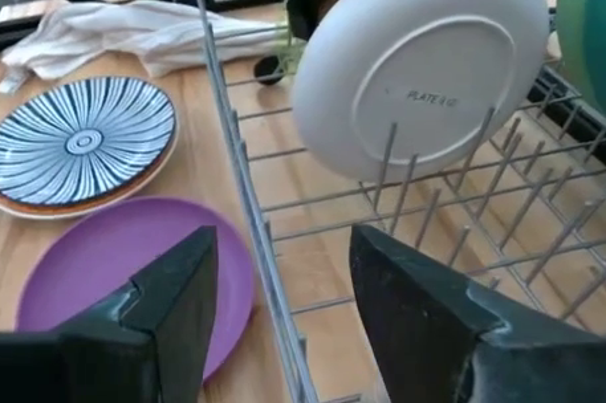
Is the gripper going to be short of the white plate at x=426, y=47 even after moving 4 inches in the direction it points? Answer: Yes.
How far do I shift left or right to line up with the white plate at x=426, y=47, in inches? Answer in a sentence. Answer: The side offset from the fingertips to the white plate at x=426, y=47 works out to 3.9 inches to the right.
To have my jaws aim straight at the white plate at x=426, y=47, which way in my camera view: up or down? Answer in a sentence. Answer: To be aimed dead at the white plate at x=426, y=47, I should move in my camera view up.
